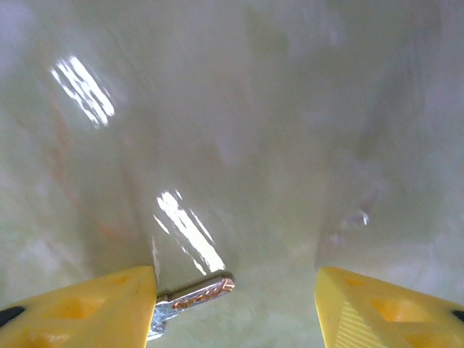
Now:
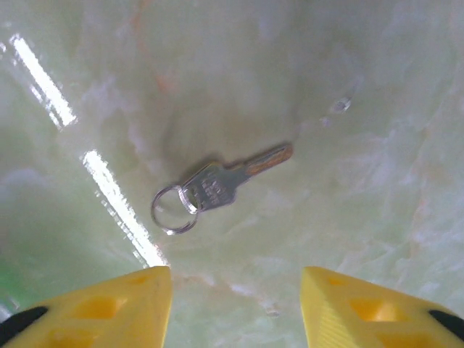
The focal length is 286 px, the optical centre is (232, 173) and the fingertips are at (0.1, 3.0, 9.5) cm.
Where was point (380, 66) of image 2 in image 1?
[413, 166]
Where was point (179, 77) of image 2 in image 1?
[127, 220]
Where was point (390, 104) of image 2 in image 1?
[433, 207]
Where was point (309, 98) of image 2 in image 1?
[309, 217]
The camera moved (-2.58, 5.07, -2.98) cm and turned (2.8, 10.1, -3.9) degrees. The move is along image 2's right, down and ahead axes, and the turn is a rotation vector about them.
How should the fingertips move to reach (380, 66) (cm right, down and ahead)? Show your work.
In image 1: (413, 166)
Lens distortion: small
Corrected for the turn = (413, 166) rotated by (-2.8, -10.1, 3.9) degrees = (349, 190)
Disparity in y = 190 - 66 = 124 px
Pixels from centre = 190 - 173 = 17 px
Depth = (focal length × move down - pixels from centre × move ahead) / disparity = (286 × 5.07 - 17 × (-2.98)) / 124 = (1450.02 - (-50.66)) / 124 = 1500.68 / 124 = 12.1 cm
Right of the camera ≈ 6.4 cm
Down from the camera ≈ -4.6 cm
Offset = (right, down, depth) - fingertips = (6.4, -4.6, 12.1) - (0.1, 3.0, 9.5) = (6.3, -7.6, 2.6) cm
Would closing now pinch that exact spot? no
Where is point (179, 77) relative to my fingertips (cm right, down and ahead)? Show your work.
In image 1: (127, 220)
Lens distortion: small
Corrected for the turn = (127, 220) rotated by (-2.8, -10.1, 3.9) degrees = (60, 230)
Disparity in y = 230 - 77 = 153 px
Pixels from centre = 230 - 173 = 57 px
Depth = (focal length × move down - pixels from centre × move ahead) / disparity = (286 × 5.07 - 57 × (-2.98)) / 153 = (1450.02 - (-169.86)) / 153 = 1619.88 / 153 = 10.6 cm
Right of the camera = (x - centre x) × depth / focal length = (179 - 232) × 10.6 / 286 = -2.0 cm
Down from the camera = (y - centre y) × depth / focal length = (77 - 173) × 10.6 / 286 = -3.6 cm
Offset = (right, down, depth) - fingertips = (-2.0, -3.6, 10.6) - (0.1, 3.0, 9.5) = (-2.1, -6.6, 1.1) cm
Would closing now pinch that exact spot? no
